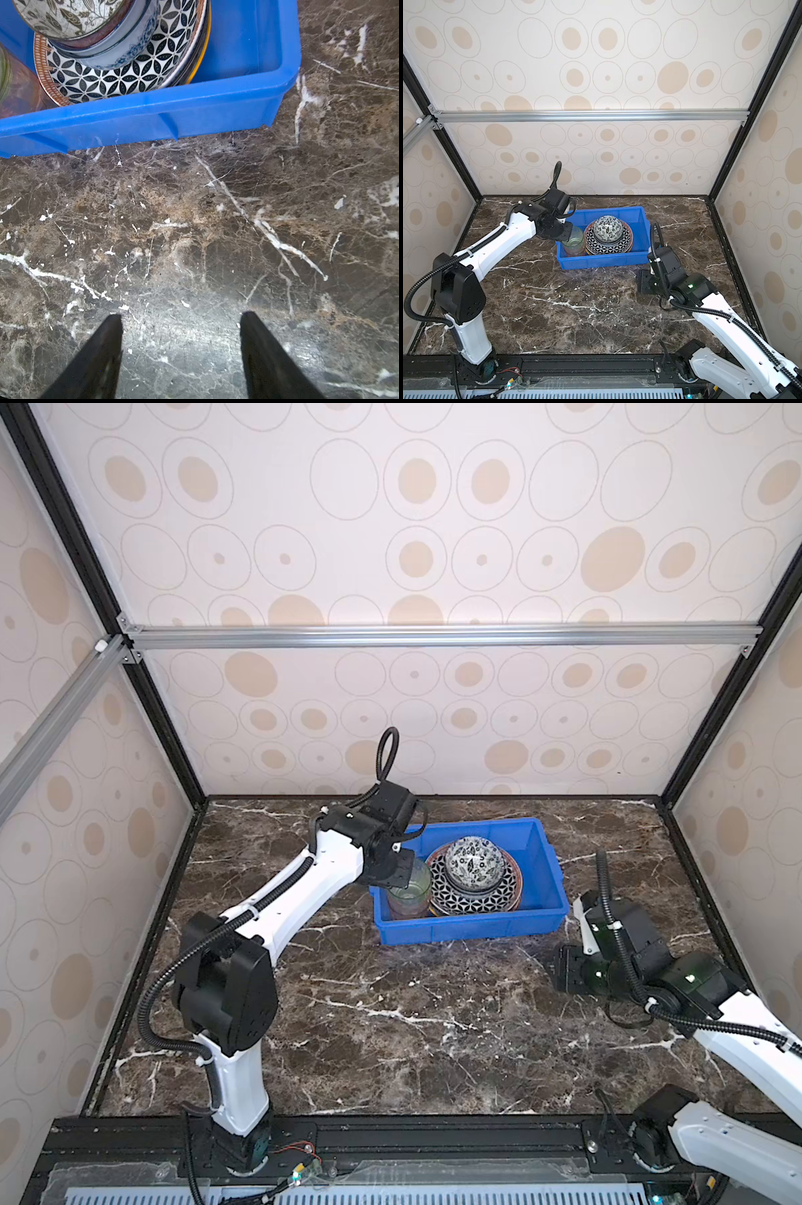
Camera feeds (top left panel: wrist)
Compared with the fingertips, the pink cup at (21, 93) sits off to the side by 17 centimeters to the left.
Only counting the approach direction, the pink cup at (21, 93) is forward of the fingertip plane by 20 centimeters.
